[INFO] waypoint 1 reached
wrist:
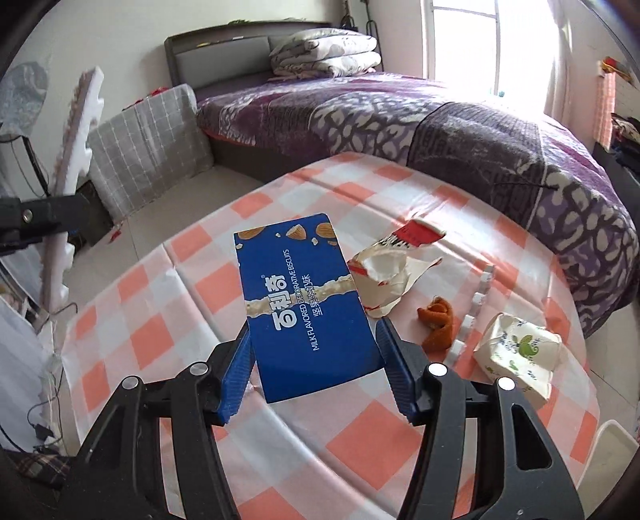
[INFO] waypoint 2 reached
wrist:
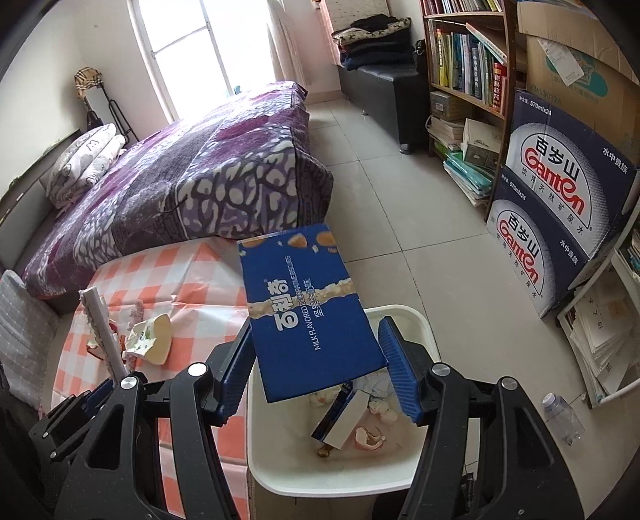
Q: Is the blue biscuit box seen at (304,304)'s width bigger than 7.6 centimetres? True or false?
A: False
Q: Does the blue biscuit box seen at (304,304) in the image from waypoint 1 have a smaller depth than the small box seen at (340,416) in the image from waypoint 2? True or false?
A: True
